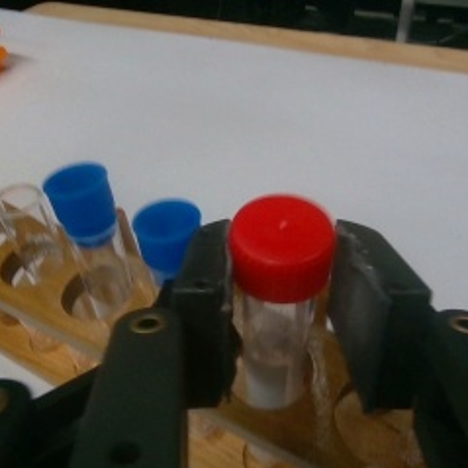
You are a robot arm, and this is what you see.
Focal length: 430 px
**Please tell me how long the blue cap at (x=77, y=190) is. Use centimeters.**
2.3 centimeters

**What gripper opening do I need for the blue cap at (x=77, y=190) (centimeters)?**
1.5 centimeters

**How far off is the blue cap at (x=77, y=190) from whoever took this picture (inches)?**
4.4 inches

